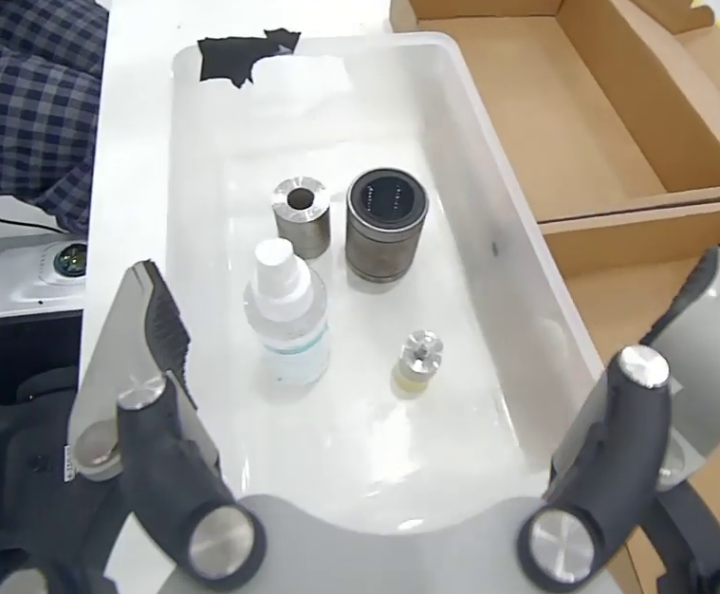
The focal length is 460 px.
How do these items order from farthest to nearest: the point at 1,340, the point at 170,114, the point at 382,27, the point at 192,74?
the point at 1,340 → the point at 382,27 → the point at 192,74 → the point at 170,114

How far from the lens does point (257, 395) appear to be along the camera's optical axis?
0.301 meters

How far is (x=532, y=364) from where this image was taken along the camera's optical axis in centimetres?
26.0

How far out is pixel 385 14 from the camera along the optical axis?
465 mm

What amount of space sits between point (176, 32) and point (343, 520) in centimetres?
46.0

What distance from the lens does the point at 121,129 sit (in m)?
0.388

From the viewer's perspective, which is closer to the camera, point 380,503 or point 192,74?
point 380,503

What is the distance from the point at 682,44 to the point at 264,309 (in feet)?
2.073

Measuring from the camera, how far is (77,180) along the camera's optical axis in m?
0.509

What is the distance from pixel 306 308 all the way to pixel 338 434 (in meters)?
0.101

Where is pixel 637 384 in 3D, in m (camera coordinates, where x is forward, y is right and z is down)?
(0.076, 0.048, 0.016)

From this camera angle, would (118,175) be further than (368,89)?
Yes

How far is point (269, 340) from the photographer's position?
0.805ft

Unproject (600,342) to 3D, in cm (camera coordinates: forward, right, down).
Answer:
(31.5, 17.1, 3.4)

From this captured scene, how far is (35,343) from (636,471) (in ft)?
2.222

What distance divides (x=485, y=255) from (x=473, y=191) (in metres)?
0.045

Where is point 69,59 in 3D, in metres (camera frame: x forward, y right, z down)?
(0.539, -0.353, -0.284)

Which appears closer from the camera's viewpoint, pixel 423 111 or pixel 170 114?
pixel 170 114

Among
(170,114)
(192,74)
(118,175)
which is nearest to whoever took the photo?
(170,114)

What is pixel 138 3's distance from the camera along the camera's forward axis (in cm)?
46.0

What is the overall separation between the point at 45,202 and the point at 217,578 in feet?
1.932

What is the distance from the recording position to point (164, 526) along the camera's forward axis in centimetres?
7.3

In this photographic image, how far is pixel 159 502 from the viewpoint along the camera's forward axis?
75 mm
